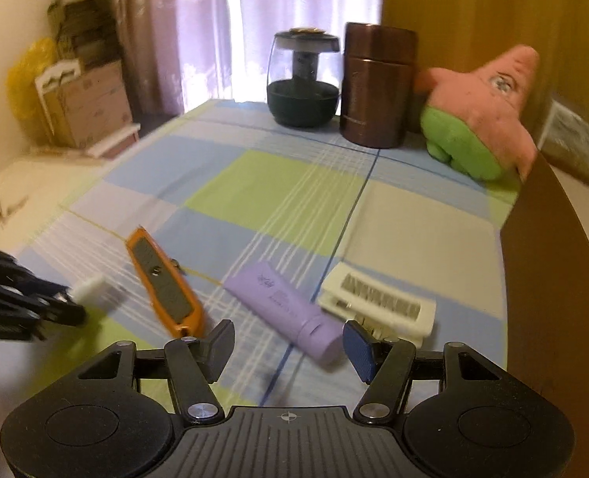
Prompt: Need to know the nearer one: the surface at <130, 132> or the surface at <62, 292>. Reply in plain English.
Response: From the camera's viewpoint, the closer of the surface at <130, 132> and the surface at <62, 292> is the surface at <62, 292>.

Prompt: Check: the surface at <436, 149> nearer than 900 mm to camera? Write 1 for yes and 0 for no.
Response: 1

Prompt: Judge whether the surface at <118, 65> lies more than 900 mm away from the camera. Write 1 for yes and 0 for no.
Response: 1

